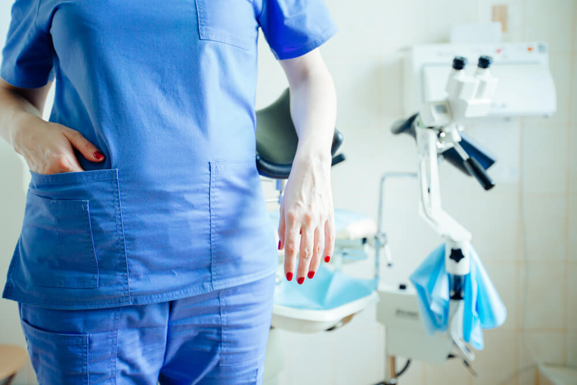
Figure out whether the hip pocket on scrub top near [71, 231] or the white medical device near [506, 67] is nearer the camera.
A. the white medical device
B. the hip pocket on scrub top
B. the hip pocket on scrub top
How long is the white medical device near [506, 67] at its longest point?
A. 1.6 feet
B. 2.9 feet
A. 1.6 feet
So how far is the white medical device near [506, 67] from the hip pocket on scrub top near [71, 231]?
A. 5.2 feet
B. 7.3 feet
A. 5.2 feet
